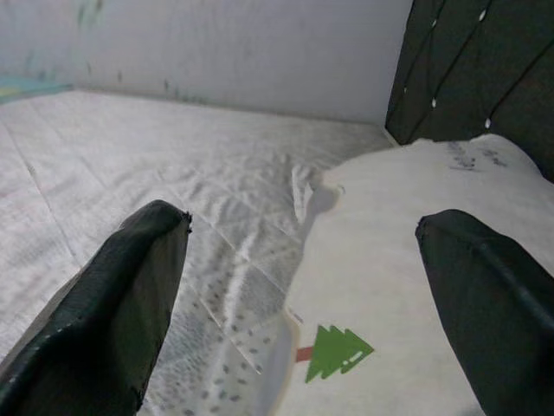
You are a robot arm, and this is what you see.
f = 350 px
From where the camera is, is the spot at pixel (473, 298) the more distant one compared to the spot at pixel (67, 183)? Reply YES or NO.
NO

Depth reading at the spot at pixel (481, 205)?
Looks like 11.8 in.

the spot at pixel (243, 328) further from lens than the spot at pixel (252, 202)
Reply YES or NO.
NO

